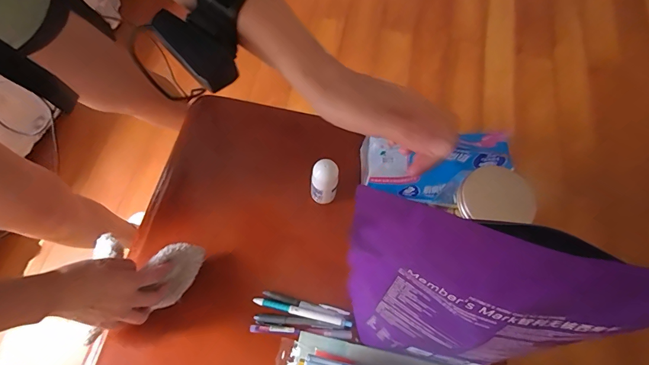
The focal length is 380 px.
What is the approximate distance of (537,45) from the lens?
1.420 metres

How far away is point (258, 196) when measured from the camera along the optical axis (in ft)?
2.093

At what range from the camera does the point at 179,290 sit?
0.537 m

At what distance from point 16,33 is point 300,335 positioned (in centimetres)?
52.2

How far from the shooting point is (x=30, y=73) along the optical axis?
17.21 inches

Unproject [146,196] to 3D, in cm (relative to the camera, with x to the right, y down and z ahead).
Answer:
(-53.5, 4.2, 114.5)

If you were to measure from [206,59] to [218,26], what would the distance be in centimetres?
2.7

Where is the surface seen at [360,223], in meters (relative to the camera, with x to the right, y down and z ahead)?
(0.030, 0.034, 0.311)

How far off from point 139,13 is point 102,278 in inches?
55.75

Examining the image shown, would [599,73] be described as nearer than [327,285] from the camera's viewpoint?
No

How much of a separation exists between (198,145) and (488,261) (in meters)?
0.539

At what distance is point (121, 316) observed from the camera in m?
0.450

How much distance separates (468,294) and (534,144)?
1313 millimetres

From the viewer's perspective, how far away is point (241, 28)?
0.284 metres

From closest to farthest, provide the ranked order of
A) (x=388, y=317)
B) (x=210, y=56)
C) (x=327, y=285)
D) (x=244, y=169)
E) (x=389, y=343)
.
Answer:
(x=210, y=56) < (x=388, y=317) < (x=389, y=343) < (x=327, y=285) < (x=244, y=169)

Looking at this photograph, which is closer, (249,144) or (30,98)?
(249,144)

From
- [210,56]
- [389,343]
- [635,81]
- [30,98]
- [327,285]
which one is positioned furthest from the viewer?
[635,81]

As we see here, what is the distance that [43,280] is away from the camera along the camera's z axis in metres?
0.393

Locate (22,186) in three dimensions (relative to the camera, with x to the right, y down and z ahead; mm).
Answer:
(-458, 7, 576)

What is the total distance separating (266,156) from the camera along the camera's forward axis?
66.2 centimetres

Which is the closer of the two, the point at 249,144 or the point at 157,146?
the point at 249,144

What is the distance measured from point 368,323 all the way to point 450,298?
0.192 m

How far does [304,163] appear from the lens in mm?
650
